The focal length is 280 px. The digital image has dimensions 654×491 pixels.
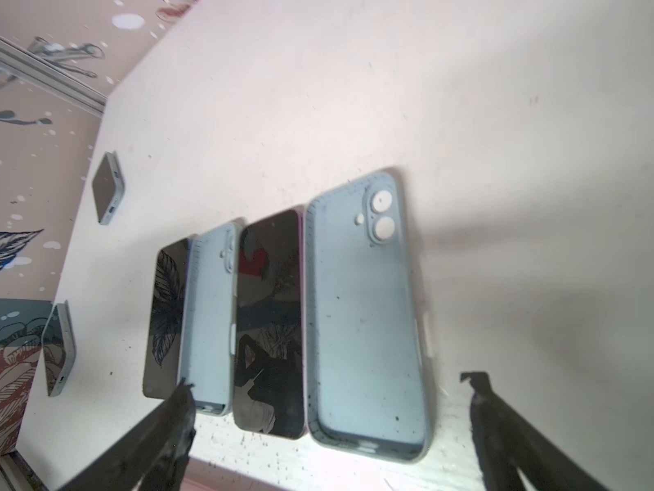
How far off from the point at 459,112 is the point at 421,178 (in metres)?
0.043

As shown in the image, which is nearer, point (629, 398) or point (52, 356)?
point (629, 398)

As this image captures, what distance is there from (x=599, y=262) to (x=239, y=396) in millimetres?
228

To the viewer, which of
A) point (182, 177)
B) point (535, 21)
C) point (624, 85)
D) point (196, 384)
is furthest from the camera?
point (182, 177)

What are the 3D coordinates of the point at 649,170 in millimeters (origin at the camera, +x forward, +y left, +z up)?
(112, -135, 29)

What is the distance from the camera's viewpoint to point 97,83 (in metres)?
0.664

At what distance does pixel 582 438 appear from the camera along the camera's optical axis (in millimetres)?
108

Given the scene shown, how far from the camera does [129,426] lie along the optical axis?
30.3 centimetres

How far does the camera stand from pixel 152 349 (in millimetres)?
295

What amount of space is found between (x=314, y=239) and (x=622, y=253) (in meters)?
0.162

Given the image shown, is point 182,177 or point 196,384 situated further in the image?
point 182,177

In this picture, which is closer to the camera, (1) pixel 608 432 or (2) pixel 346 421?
(1) pixel 608 432

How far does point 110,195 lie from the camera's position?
47.2 cm

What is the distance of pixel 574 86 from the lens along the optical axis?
0.435ft

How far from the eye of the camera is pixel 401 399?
5.82 inches

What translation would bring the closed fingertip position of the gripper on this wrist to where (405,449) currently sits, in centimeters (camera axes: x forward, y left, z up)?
(4.8, -3.9, -4.9)

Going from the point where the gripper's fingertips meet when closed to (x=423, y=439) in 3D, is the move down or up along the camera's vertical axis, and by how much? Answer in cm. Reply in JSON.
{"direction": "down", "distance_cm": 4.2}

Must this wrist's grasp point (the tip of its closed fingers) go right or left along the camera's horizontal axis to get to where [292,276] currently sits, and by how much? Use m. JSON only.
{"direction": "left", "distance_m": 0.026}

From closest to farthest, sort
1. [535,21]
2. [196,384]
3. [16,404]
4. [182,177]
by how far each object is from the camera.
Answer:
[535,21]
[196,384]
[182,177]
[16,404]

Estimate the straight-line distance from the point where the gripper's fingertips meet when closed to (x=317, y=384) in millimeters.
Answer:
91

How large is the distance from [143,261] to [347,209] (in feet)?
1.027

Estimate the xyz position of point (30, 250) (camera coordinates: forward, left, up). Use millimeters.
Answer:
(599, 628, -10)

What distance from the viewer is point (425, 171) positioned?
16.9 centimetres

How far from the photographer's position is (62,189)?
64.8cm

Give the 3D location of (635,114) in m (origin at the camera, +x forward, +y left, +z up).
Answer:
(0.118, -0.136, 0.054)

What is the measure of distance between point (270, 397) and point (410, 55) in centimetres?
24.5

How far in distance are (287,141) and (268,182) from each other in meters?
0.039
